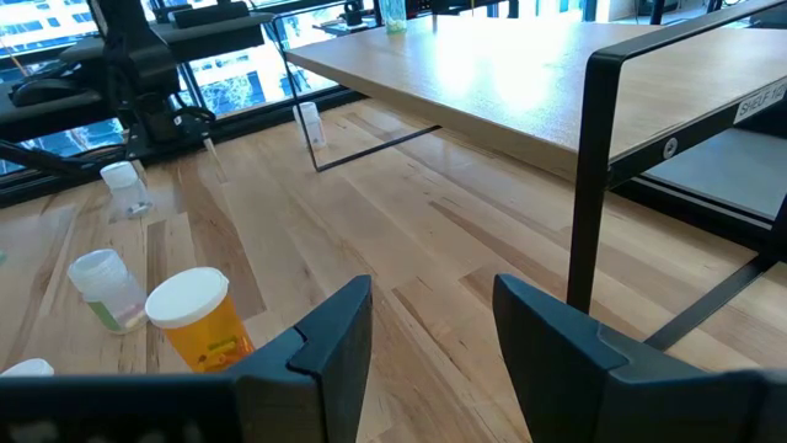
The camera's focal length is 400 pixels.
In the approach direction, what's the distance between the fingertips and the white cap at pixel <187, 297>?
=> about 10.4 cm
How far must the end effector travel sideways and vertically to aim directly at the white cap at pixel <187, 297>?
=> left: 13.5 cm / down: 6.6 cm
